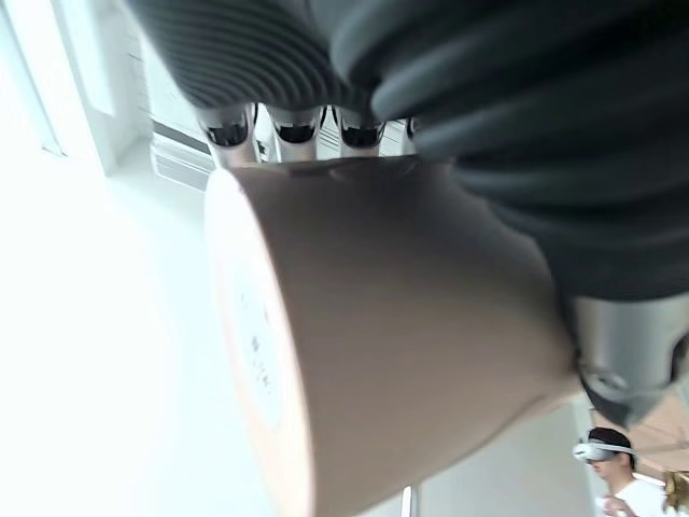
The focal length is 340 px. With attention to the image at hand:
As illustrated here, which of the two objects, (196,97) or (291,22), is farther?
(196,97)

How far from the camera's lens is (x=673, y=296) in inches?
2.57

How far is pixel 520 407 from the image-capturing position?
8.8cm

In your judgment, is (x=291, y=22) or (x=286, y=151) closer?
(x=291, y=22)

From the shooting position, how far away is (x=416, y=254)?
81 mm

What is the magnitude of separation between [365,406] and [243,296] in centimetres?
4.5

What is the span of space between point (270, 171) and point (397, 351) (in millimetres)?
54

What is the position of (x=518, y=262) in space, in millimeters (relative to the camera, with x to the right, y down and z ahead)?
(45, -4, 92)

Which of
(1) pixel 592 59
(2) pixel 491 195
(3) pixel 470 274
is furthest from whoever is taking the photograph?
(3) pixel 470 274

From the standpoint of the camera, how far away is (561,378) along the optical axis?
0.300 feet

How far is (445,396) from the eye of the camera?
0.080m

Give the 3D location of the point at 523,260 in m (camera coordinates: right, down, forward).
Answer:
(0.047, -0.005, 0.092)

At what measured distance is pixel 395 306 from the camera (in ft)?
0.252

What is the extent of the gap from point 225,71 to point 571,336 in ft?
0.369

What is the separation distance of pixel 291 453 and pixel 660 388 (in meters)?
0.091

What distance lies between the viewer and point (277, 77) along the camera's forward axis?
3.25 inches

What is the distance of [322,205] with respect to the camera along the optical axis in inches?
3.12

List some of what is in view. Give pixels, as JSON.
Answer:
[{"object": "pale pink cup", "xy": [354, 346]}]
